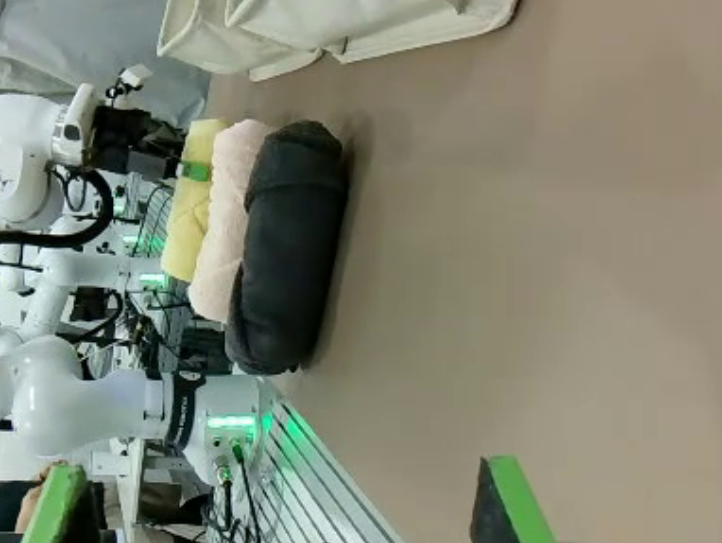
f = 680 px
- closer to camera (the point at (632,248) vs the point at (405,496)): The point at (632,248)
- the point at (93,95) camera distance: 821 mm
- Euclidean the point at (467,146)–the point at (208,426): 747 mm
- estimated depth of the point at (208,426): 1023 mm
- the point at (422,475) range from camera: 406 mm
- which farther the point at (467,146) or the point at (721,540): The point at (467,146)
